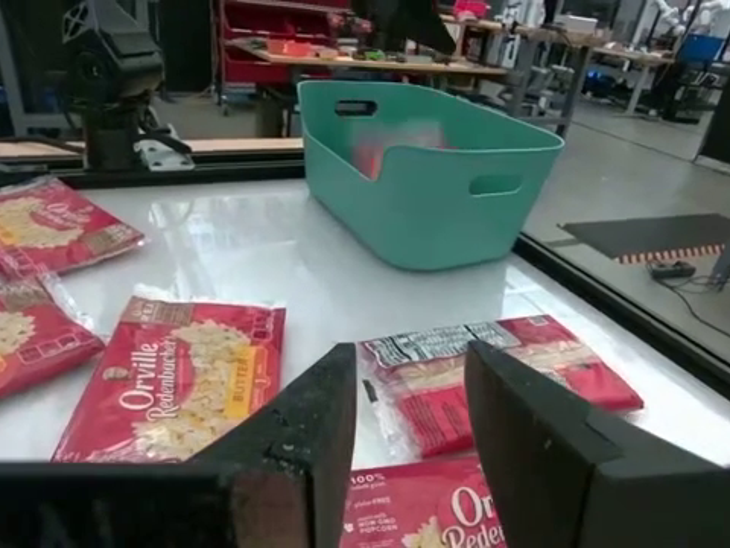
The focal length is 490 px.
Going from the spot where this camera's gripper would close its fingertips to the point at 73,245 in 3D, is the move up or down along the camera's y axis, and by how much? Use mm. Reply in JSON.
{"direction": "up", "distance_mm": 42}

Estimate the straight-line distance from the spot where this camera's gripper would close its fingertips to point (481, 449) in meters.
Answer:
0.024

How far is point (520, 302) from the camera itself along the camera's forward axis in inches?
16.84

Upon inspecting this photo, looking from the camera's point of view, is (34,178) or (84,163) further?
(84,163)

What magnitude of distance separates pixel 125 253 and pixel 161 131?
29.0cm

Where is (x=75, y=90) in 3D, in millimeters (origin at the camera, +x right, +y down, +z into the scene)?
(-286, -181, 480)

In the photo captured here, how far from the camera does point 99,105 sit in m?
0.487

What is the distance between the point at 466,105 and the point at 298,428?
1.824 feet

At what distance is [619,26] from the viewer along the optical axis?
5.235 metres

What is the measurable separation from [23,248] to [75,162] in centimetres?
19.4

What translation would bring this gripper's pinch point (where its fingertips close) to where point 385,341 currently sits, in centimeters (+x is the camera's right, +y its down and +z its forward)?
(0.4, 2.8, 23.3)

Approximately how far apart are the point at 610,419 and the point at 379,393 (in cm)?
23.2

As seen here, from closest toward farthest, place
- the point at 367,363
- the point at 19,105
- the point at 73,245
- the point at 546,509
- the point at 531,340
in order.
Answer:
the point at 546,509 → the point at 367,363 → the point at 531,340 → the point at 73,245 → the point at 19,105

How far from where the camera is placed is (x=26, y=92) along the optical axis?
2.184 metres

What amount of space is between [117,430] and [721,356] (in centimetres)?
40.6

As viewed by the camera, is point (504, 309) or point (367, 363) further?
point (504, 309)

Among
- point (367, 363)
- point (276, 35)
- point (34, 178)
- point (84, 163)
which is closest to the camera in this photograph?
point (367, 363)

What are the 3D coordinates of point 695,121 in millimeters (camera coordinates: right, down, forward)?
(3759, -1737, 5588)

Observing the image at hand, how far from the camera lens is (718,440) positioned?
0.309m

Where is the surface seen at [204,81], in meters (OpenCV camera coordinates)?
(-1.419, -1.698, 4.328)

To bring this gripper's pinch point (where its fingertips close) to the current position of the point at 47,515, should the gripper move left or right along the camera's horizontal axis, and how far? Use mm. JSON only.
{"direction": "left", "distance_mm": 33}

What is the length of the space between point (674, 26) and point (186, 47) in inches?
195.35

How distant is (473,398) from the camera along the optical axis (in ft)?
0.323

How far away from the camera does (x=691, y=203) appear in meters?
3.666

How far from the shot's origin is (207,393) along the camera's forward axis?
0.893ft

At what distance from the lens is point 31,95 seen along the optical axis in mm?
2196

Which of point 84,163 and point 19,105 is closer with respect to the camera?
point 84,163
